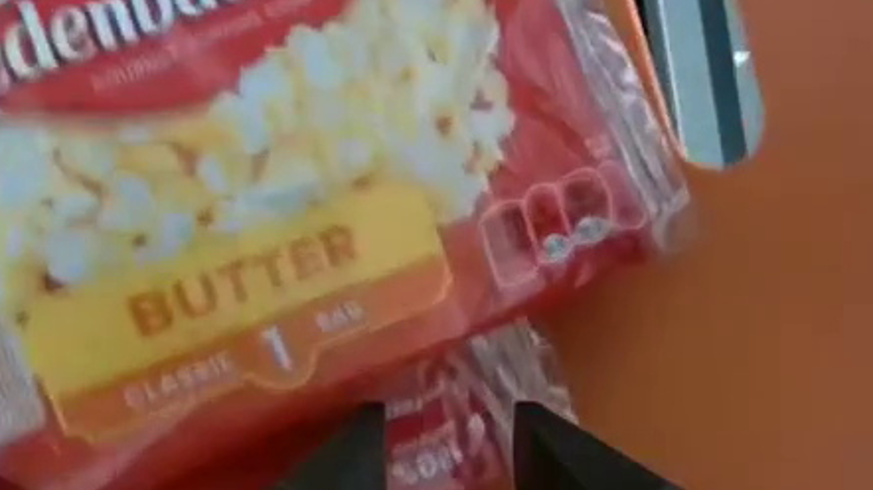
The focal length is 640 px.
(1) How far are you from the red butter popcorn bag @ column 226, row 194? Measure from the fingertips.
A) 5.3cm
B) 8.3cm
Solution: A
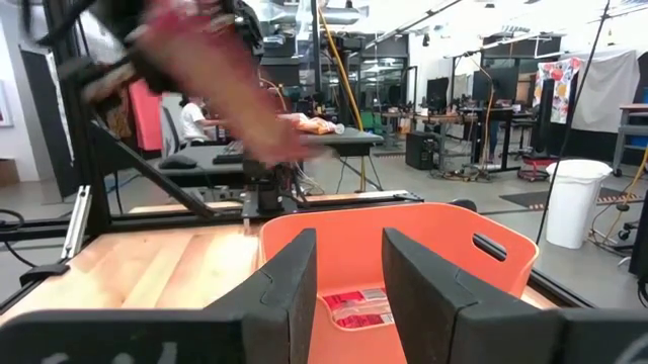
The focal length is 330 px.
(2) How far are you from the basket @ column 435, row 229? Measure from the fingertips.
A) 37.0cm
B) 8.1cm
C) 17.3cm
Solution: A
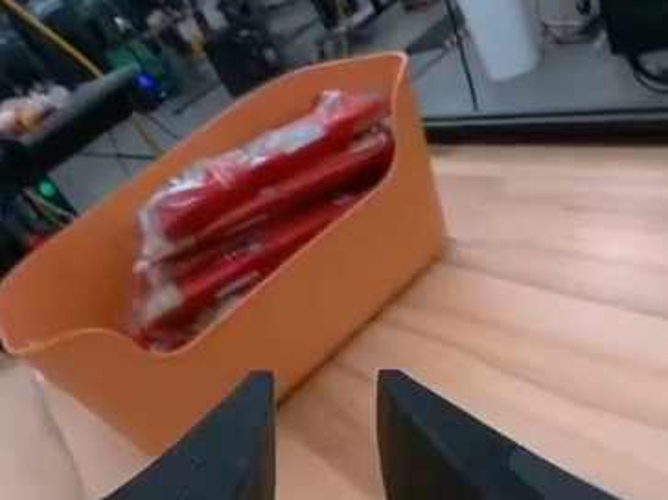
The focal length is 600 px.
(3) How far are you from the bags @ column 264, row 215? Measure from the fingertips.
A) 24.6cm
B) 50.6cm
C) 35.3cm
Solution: A
